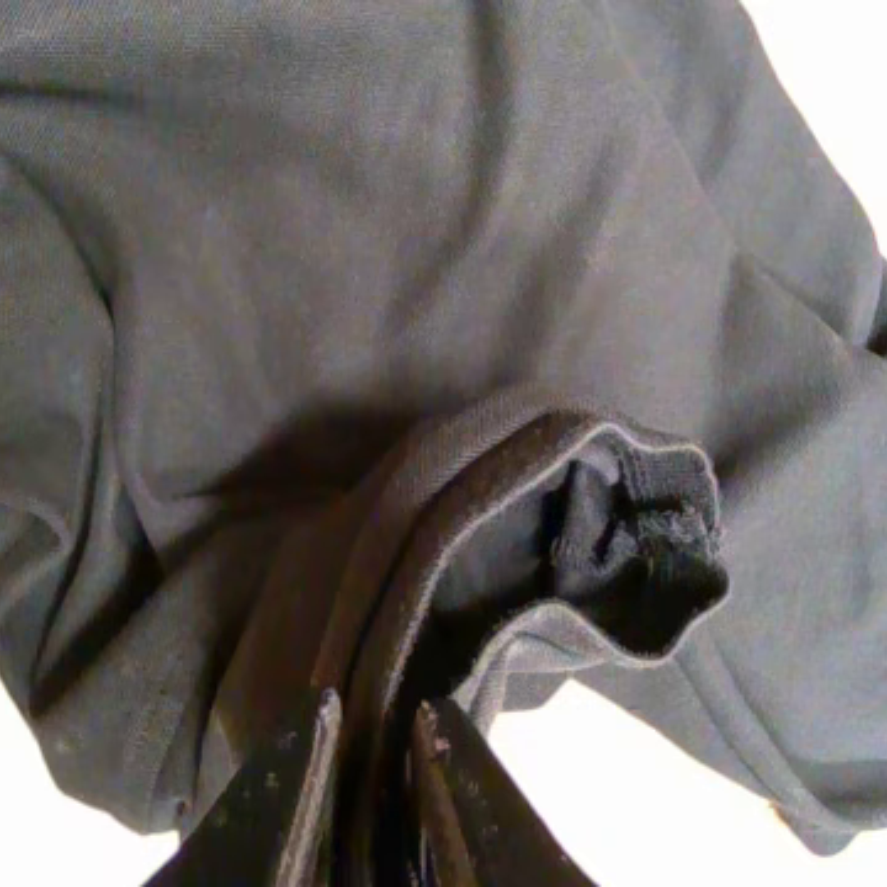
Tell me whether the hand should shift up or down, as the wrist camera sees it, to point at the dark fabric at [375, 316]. Nudge it up.
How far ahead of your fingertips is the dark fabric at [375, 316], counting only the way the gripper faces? 12.2 centimeters or so.
